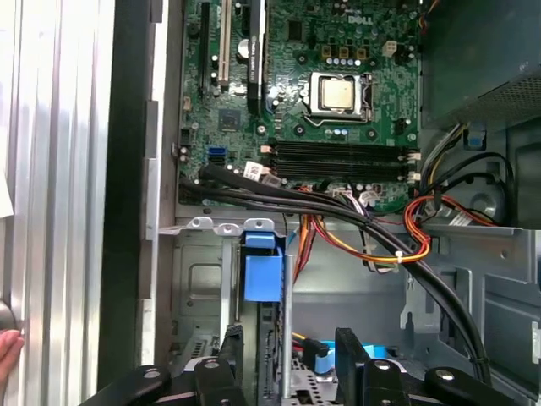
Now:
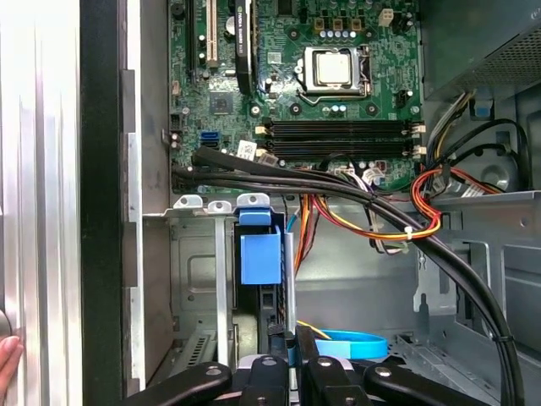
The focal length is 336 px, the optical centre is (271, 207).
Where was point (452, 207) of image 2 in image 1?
[441, 233]
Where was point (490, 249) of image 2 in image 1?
[473, 275]
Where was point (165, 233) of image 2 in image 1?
[169, 241]
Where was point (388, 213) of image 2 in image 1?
[381, 236]
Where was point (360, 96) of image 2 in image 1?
[361, 122]
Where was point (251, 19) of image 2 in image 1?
[263, 48]
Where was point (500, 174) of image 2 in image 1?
[488, 202]
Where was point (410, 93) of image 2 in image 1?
[408, 121]
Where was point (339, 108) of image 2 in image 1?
[341, 132]
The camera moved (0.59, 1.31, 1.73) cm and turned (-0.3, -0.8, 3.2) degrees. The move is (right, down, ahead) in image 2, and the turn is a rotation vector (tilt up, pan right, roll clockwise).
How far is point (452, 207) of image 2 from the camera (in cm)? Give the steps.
Match in image 1: (441, 233)
Lens distortion: small
With the camera's turn undone = (441, 233) rotated by (0.3, 0.8, -3.2) degrees = (448, 222)
Disparity in y = 222 − 207 = 15 px
Pixels from centre = 222 − 207 = 15 px
Depth = (focal length × move down − pixels from centre × move ahead) / disparity = (336 × 1.31 − 15 × 1.73) / 15 = (440.16 − 25.95) / 15 = 414.21 / 15 = 27.6 cm
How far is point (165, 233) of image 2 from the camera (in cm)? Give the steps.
Match in image 1: (169, 241)
Lens distortion: small
With the camera's turn undone = (169, 241) rotated by (0.3, 0.8, -3.2) degrees = (176, 245)
Disparity in y = 245 − 233 = 12 px
Pixels from centre = 245 − 207 = 38 px
Depth = (focal length × move down − pixels from centre × move ahead) / disparity = (336 × 1.31 − 38 × 1.73) / 12 = (440.16 − 65.74) / 12 = 374.42 / 12 = 31.2 cm
